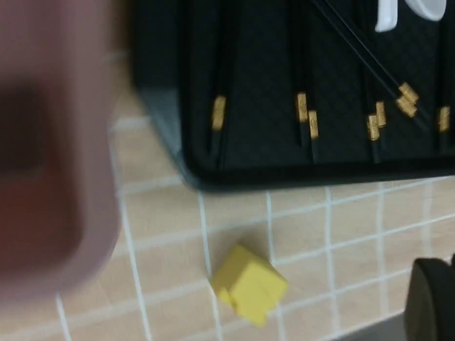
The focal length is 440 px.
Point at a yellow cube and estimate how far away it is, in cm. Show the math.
Location: (249, 286)
Edges: (221, 264), (276, 304)
Span in pixels = √((276 - 221)² + (304 - 264)²) = 68 px
Actual span ≈ 4.8 cm
Distance = focal length · actual span / span in pixels = 440 · 4.8 / 68 = 31.1 cm
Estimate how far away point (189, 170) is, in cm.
28.7
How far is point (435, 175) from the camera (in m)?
0.370
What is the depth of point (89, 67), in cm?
18.0
